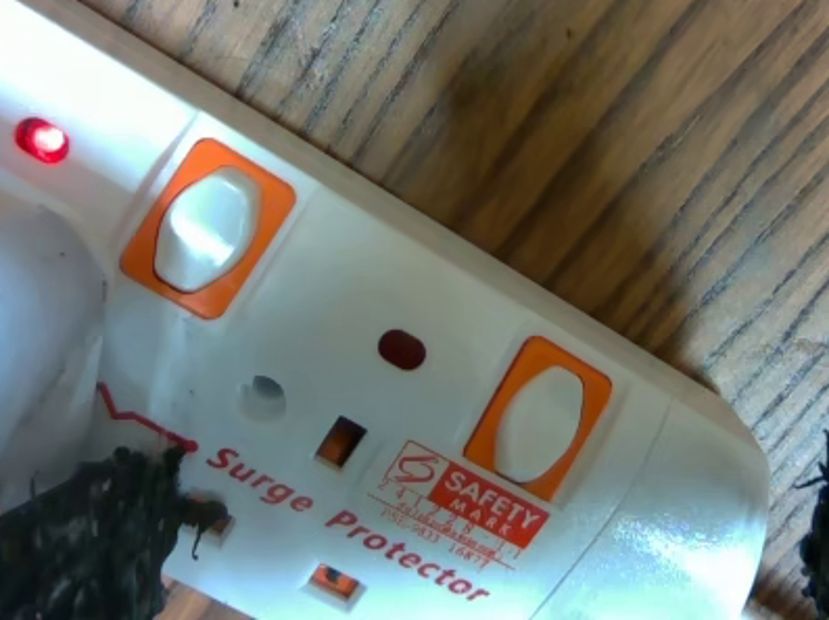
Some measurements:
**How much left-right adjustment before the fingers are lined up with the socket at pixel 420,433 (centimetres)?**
1.1 cm to the left

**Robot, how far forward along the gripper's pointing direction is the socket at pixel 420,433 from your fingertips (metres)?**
~0.008 m

